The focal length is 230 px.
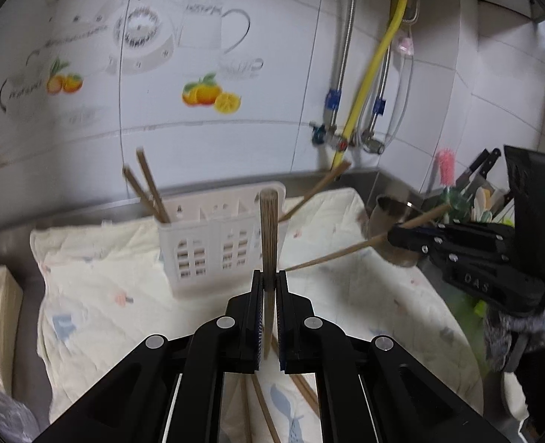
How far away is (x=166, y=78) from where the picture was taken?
0.868ft

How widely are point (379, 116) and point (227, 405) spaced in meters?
0.678

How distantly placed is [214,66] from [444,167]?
57.1 centimetres

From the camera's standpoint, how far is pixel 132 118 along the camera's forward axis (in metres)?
0.272

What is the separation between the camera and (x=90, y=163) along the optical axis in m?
0.269

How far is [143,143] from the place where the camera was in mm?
304

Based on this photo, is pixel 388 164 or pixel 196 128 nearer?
pixel 196 128

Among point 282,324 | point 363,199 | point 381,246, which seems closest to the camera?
point 282,324

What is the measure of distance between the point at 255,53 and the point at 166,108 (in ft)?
0.558

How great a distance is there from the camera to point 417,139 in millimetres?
503

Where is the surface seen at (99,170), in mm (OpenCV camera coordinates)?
(-276, -80, 284)

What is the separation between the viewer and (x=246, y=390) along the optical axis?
8.81 inches

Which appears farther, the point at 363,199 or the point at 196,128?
the point at 363,199

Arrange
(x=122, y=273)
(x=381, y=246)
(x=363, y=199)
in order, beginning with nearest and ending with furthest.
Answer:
(x=122, y=273) < (x=381, y=246) < (x=363, y=199)

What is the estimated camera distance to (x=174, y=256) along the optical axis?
0.270 m

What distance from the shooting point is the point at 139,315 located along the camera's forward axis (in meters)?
0.276

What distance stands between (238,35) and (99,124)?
0.256 m

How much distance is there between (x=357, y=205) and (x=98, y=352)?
64.7 cm

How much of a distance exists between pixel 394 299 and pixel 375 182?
380 millimetres

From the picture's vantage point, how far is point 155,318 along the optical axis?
0.922 ft

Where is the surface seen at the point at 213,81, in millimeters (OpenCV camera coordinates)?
(-92, -219, 305)

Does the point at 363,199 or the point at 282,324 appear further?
the point at 363,199

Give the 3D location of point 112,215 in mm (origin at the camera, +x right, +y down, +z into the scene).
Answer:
(-259, -8, 308)
